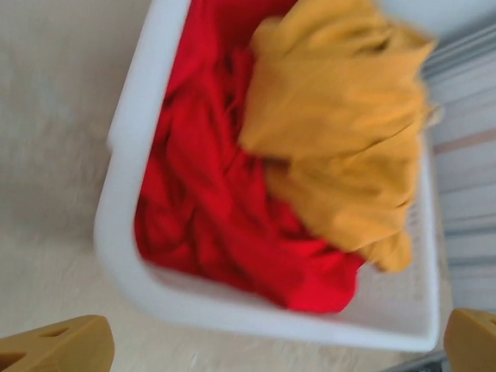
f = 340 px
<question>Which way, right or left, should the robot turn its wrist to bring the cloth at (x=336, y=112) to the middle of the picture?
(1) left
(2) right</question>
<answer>(2)</answer>
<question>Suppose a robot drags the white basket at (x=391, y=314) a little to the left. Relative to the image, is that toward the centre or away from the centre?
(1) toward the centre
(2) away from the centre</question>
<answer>(1)</answer>
